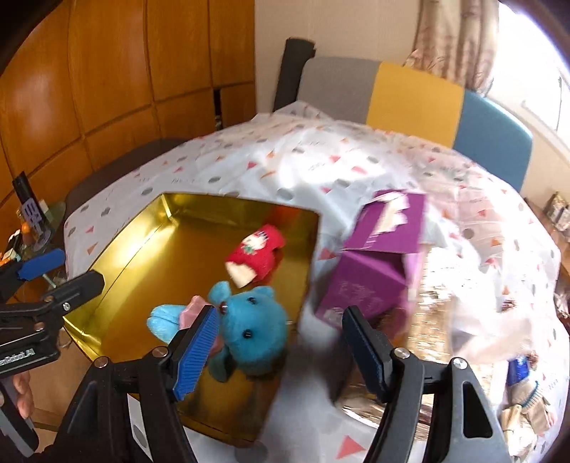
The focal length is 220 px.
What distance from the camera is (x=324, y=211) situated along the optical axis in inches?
14.32

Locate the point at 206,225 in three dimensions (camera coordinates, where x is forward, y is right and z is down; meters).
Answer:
(0.348, -0.122, -0.038)

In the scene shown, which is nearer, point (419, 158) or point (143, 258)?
point (143, 258)

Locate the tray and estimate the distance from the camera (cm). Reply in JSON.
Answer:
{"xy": [150, 249], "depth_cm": 31.2}

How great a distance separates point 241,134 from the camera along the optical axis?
72.9cm

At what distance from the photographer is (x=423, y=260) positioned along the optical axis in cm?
17.3

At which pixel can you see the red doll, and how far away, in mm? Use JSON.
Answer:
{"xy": [257, 253], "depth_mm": 251}

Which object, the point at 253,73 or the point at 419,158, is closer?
the point at 419,158

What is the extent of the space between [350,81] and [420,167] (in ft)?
1.68

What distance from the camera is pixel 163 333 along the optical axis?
195 mm

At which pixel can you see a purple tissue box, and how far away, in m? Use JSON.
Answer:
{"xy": [374, 264], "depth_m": 0.145}

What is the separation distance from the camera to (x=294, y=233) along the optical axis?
1.058 feet

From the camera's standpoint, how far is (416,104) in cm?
60.3

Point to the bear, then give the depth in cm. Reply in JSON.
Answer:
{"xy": [253, 328], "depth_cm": 17.1}

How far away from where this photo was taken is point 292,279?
0.902ft

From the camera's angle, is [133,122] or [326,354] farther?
[133,122]

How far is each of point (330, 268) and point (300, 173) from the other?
0.781 feet

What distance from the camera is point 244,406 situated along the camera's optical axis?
16.8 centimetres

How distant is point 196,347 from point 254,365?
0.330 ft

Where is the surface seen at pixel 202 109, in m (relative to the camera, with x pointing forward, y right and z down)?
(1.031, -0.448, -0.810)

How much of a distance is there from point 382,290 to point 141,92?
1192 millimetres
